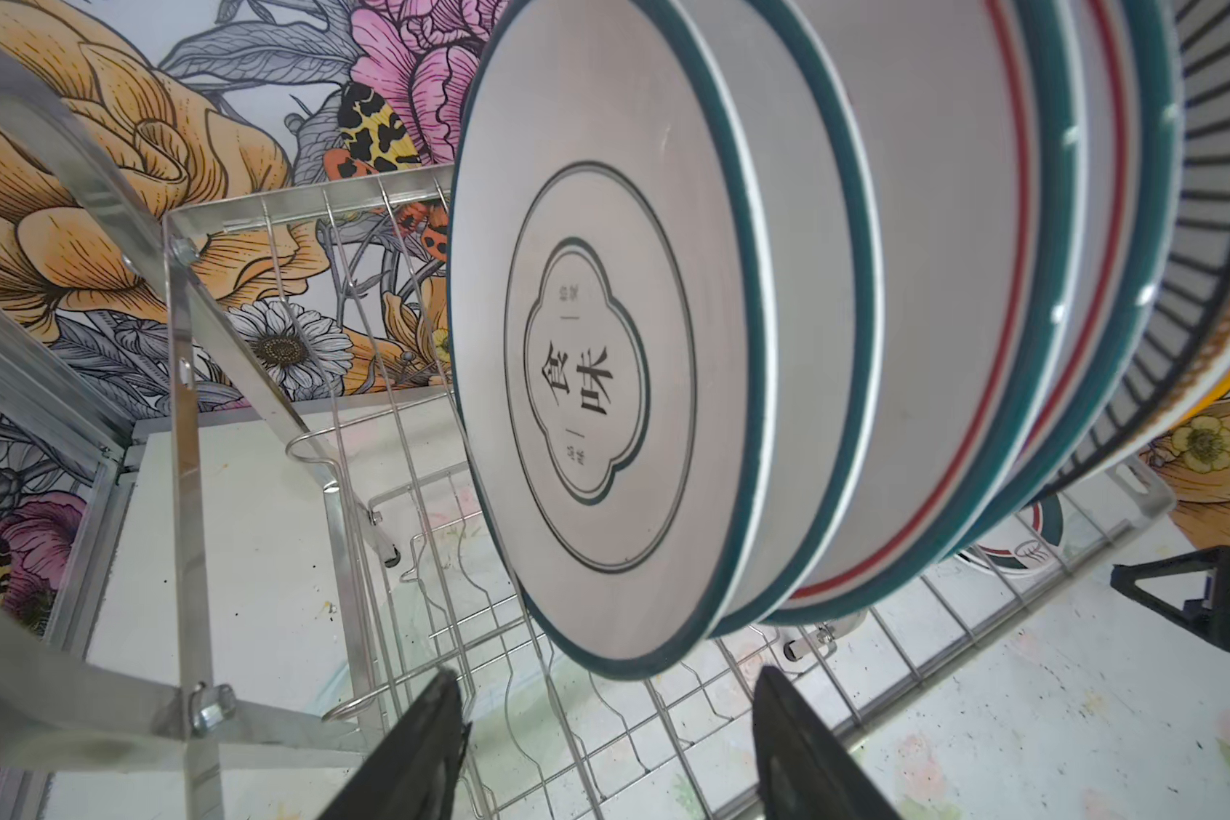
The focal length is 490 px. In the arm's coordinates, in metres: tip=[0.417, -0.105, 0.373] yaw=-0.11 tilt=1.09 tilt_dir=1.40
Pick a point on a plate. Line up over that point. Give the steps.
Plate: pixel (969, 107)
Going straight down, the gripper lands at: (557, 775)
Gap right in the picture ≈ 0.054 m
Gap up in the picture ≈ 0.073 m
Picture right, in the arm's axes = (cos(yaw), sin(yaw)) = (cos(-0.11), sin(-0.11)) = (0.994, -0.110)
Picture up, in the arm's axes = (-sin(yaw), cos(yaw)) = (0.110, 0.994)
Move = gap right · picture right + gap up · picture up = 0.054 · (0.994, -0.110) + 0.073 · (0.110, 0.994) = (0.062, 0.067) m
New position = tip + move = (0.417, -0.105) + (0.062, 0.067) = (0.479, -0.038) m
Distance to move = √(0.062² + 0.067²) = 0.091 m
Already lined up (within 0.02 m)? 0.091 ≥ 0.02, so no
